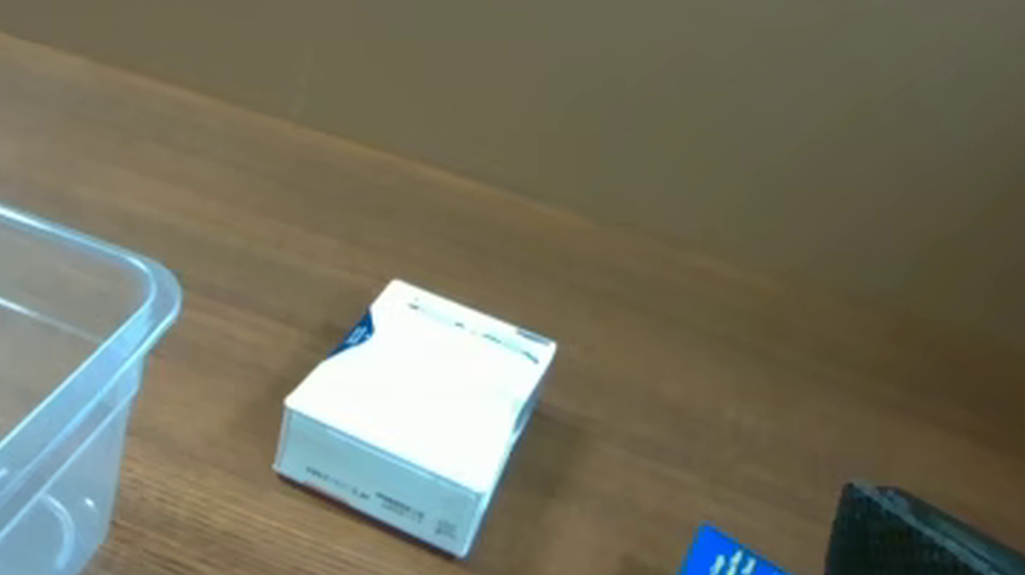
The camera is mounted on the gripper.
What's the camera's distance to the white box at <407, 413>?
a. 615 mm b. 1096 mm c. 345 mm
c.
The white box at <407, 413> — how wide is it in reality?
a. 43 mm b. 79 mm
b.
